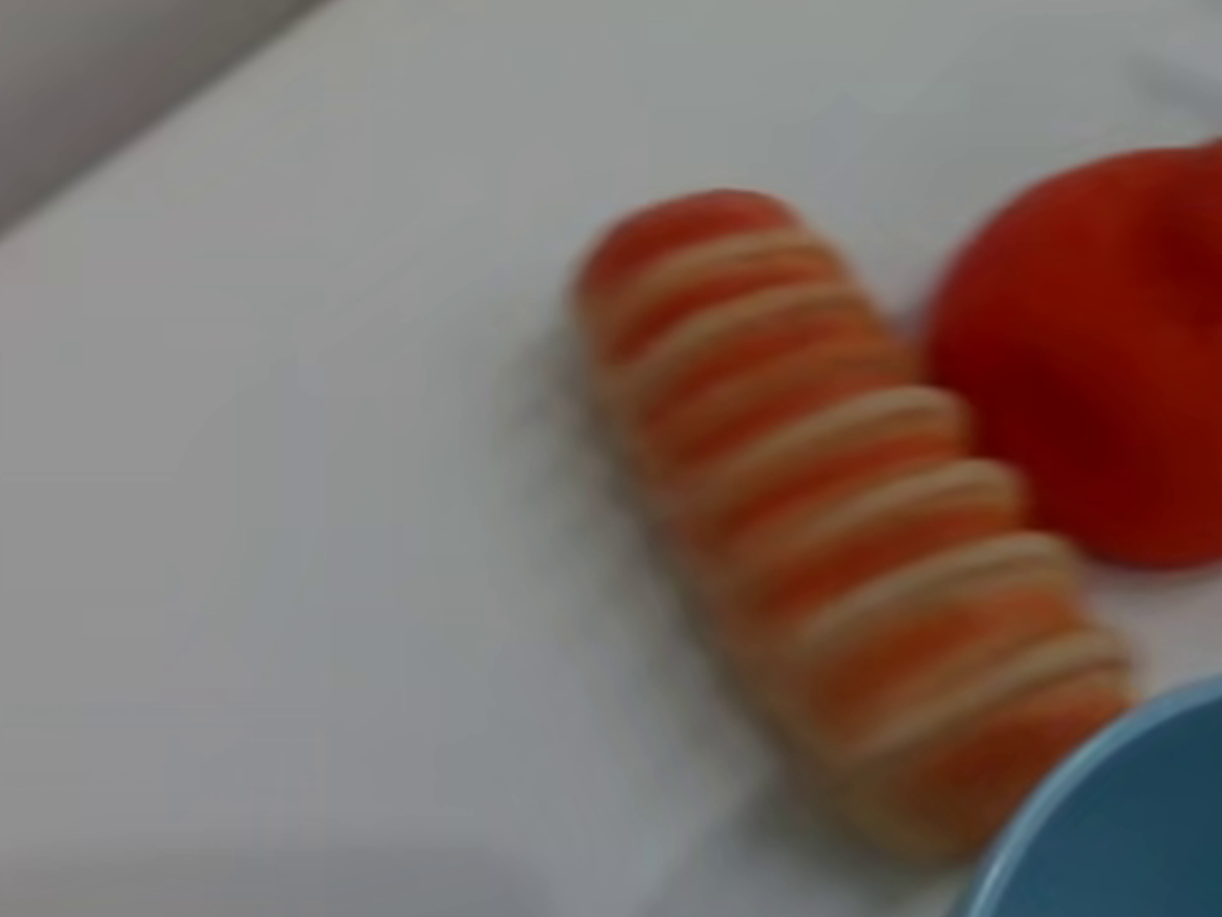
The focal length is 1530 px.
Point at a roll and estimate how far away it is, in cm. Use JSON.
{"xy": [847, 595], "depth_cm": 26.4}
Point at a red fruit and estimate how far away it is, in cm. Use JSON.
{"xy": [1130, 361], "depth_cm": 28.1}
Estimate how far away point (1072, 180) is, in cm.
30.8
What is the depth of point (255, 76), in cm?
39.4
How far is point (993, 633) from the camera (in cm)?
25.7
